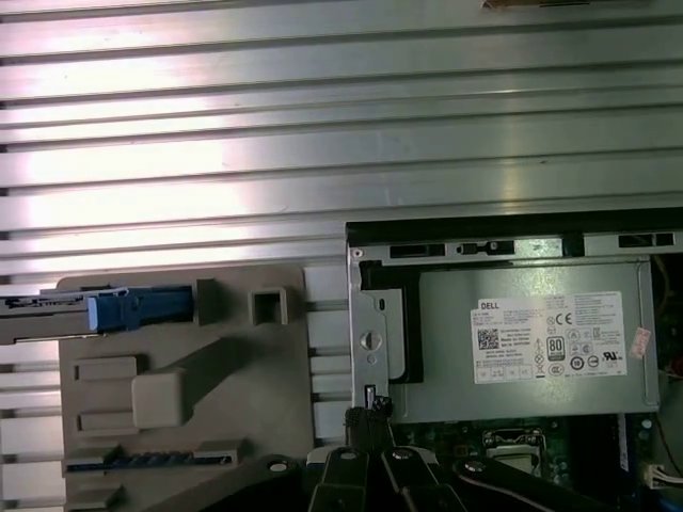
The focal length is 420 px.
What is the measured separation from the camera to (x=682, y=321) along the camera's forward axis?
0.34 m

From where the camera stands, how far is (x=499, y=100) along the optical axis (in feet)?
1.23

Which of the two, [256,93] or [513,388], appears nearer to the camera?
[513,388]

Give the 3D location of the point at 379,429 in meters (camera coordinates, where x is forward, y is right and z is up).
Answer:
(0.148, 0.013, -0.059)

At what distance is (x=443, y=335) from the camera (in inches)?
8.33

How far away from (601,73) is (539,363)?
0.30 meters

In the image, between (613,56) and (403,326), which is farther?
(613,56)

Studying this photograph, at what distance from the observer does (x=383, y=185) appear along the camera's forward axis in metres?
0.37

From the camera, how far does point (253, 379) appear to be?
1.192ft

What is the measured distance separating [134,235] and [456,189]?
11.33 inches

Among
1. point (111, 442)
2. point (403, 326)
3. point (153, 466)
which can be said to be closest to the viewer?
point (403, 326)

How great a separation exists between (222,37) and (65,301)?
0.899ft

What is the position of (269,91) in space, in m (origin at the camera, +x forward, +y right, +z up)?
(0.375, -0.064, 0.151)

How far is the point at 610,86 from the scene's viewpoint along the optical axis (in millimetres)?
373

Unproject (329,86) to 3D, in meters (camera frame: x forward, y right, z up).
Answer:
(0.374, -0.011, 0.155)

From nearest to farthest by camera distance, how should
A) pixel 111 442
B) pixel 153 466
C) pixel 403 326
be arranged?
pixel 403 326 → pixel 153 466 → pixel 111 442

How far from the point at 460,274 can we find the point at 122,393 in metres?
0.31

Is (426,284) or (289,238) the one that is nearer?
(426,284)

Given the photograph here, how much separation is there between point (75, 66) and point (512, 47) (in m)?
0.40

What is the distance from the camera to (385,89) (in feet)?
1.23

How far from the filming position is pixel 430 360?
0.21m

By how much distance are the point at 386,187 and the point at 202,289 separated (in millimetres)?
178

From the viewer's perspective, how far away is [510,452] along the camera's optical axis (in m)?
0.34
